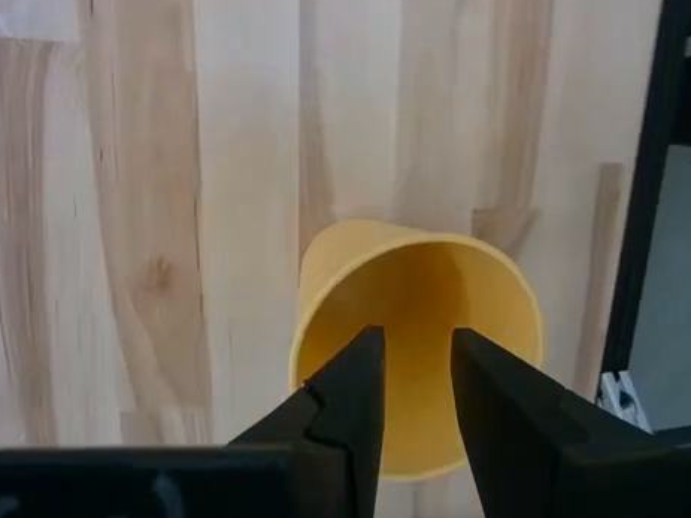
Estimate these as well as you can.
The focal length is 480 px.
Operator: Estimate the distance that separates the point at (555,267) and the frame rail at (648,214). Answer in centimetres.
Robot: 6.6
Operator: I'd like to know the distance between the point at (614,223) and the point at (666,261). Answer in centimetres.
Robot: 124.1
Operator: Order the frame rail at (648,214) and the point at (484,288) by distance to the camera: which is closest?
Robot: point at (484,288)
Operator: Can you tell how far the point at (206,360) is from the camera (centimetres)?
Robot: 24.1
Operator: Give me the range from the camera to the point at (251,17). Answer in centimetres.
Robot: 20.8
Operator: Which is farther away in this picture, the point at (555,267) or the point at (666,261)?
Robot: point at (666,261)
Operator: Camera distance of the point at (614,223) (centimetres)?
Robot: 27.0
